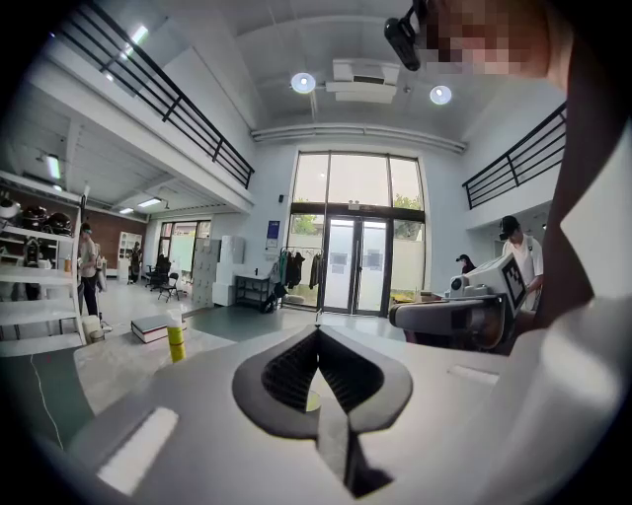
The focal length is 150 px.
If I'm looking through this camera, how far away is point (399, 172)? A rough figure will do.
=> roughly 3.6m
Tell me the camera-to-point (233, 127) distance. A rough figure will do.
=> roughly 2.8m
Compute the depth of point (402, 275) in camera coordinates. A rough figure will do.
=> roughly 3.3m
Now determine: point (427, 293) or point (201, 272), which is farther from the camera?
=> point (201, 272)
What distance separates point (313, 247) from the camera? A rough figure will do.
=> roughly 3.7m
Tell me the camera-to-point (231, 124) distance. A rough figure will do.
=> roughly 2.7m
